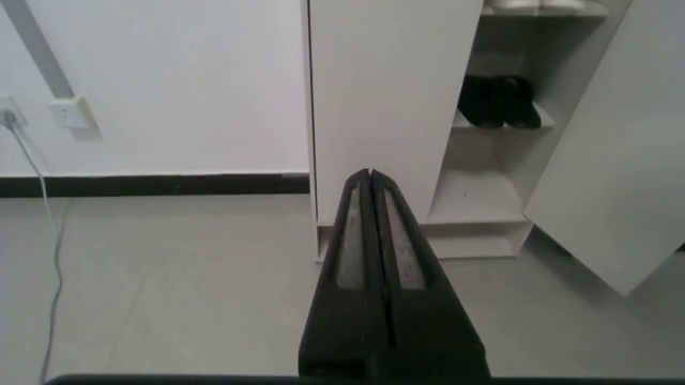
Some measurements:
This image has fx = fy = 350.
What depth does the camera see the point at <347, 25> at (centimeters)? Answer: ~46.6 cm
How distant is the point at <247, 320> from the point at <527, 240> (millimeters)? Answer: ~715 mm
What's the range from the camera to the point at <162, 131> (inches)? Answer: ~33.8 in
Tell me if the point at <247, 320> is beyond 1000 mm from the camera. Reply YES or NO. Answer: NO
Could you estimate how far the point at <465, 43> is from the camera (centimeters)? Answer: ~49.9 cm
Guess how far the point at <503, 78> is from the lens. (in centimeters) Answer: ~74.4 cm
